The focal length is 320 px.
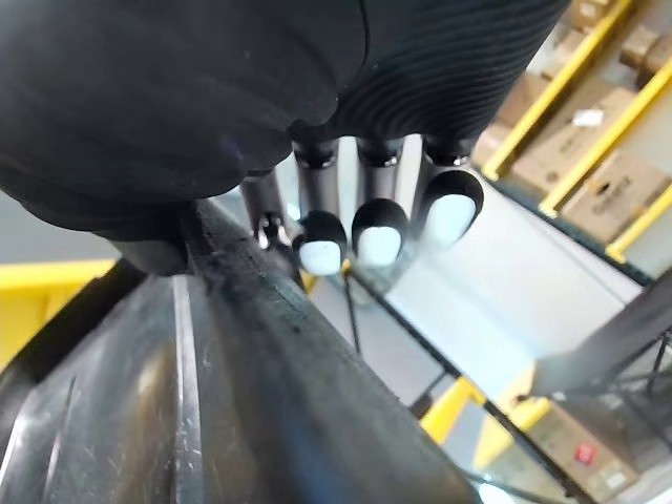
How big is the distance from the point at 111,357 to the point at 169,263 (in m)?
0.072

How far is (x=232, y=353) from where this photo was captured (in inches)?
3.04

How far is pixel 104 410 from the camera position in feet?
0.435

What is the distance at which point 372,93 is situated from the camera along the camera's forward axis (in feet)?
0.254

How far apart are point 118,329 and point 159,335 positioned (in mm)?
45

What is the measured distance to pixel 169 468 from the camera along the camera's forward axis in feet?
0.248

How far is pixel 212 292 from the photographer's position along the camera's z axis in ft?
0.286

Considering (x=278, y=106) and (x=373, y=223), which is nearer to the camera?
(x=278, y=106)

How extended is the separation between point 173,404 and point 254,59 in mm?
80

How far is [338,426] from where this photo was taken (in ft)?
0.255

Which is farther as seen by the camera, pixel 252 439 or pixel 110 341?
pixel 110 341

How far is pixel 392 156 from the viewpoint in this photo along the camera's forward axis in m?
0.121

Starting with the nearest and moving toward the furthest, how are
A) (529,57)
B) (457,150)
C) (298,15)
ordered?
1. (298,15)
2. (529,57)
3. (457,150)

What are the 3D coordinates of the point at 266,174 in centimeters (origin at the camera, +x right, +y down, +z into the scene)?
(-2.0, -2.9, 10.5)

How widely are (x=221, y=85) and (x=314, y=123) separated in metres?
0.023

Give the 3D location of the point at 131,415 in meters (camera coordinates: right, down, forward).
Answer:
(-0.057, 0.044, 0.092)

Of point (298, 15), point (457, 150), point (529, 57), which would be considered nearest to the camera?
point (298, 15)

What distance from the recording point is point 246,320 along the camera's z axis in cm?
8.3

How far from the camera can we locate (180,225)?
0.283 feet

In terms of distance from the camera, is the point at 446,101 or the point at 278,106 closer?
the point at 278,106

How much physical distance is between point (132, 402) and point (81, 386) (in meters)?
0.096

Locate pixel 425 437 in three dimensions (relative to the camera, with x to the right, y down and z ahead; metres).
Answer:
(0.027, 0.047, 0.087)

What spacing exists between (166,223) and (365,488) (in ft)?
0.261
